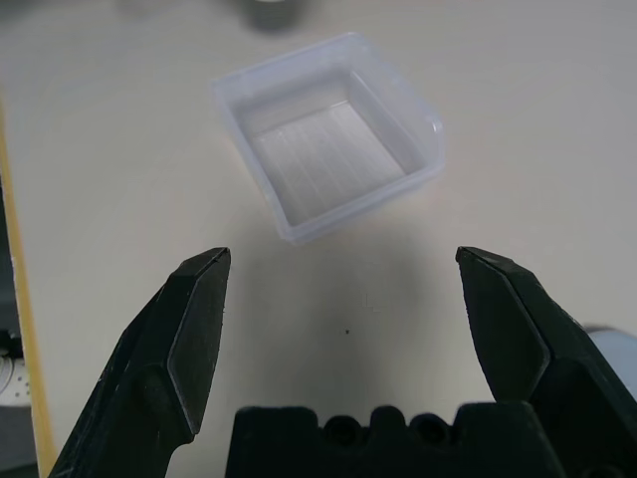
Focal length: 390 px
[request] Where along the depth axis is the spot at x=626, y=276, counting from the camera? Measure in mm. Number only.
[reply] 191
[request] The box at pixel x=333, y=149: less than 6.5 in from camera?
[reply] nope
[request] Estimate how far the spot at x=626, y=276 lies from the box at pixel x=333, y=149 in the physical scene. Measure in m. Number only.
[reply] 0.167
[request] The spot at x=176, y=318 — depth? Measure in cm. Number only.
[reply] 8.4
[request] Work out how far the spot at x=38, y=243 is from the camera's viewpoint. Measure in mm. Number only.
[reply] 212
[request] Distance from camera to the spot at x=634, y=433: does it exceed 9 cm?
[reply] nope
